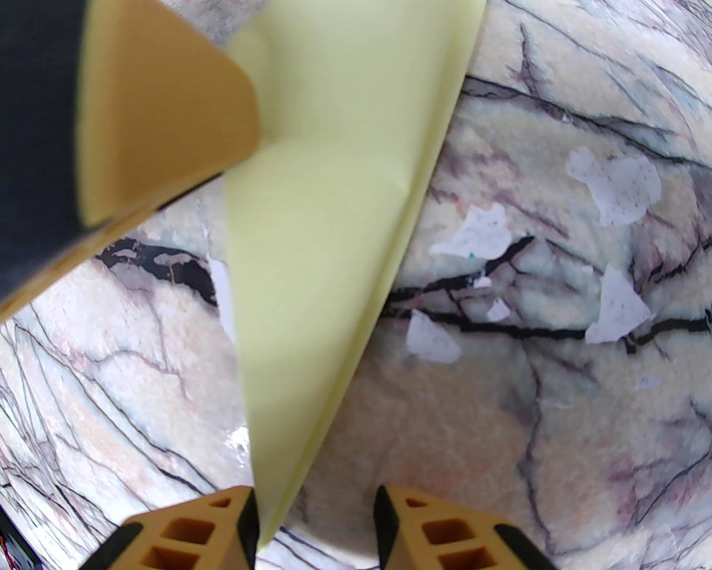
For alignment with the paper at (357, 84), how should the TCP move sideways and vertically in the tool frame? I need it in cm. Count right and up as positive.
0.8, 9.3
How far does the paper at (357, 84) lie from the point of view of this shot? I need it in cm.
9.8
